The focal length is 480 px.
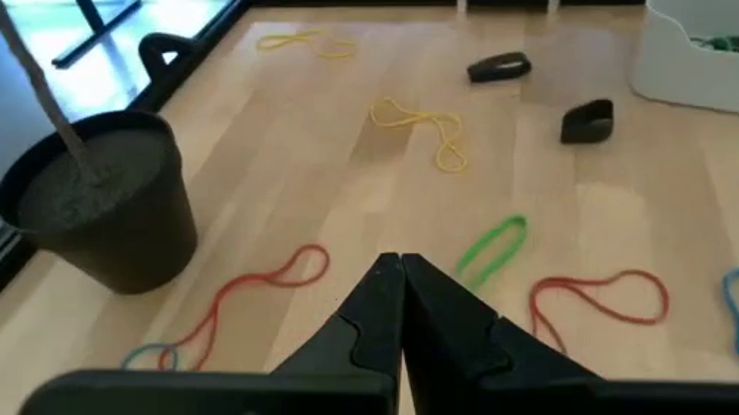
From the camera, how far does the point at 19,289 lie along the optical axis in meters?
0.365

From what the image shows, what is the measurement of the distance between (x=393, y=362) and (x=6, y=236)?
1.457 feet

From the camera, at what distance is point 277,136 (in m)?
0.466

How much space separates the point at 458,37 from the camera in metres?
0.556

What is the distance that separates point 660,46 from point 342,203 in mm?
295

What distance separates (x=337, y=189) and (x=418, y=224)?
0.261 feet

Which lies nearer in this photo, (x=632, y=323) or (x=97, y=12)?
(x=632, y=323)

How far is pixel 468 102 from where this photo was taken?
1.541 ft

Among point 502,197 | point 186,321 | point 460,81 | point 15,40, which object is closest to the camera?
point 15,40

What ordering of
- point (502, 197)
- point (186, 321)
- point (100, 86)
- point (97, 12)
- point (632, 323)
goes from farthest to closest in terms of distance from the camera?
1. point (97, 12)
2. point (100, 86)
3. point (502, 197)
4. point (186, 321)
5. point (632, 323)

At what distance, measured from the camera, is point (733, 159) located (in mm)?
383

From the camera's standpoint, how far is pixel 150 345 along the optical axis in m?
0.320

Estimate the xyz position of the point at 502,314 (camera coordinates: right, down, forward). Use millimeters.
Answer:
(85, 69, 315)

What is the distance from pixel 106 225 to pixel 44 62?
2.945m

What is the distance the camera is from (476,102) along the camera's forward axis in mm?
469

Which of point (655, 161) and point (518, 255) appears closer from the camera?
point (518, 255)

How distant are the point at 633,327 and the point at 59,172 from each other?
1.299ft

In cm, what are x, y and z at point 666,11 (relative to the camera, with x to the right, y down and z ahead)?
(30.1, -20.0, 49.2)

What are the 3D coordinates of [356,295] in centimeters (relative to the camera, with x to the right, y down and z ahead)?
(-0.2, 1.5, 8.3)

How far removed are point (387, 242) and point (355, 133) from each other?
0.452 feet

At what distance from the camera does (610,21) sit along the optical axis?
0.541m

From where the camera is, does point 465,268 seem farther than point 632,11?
No

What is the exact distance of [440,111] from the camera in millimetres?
465
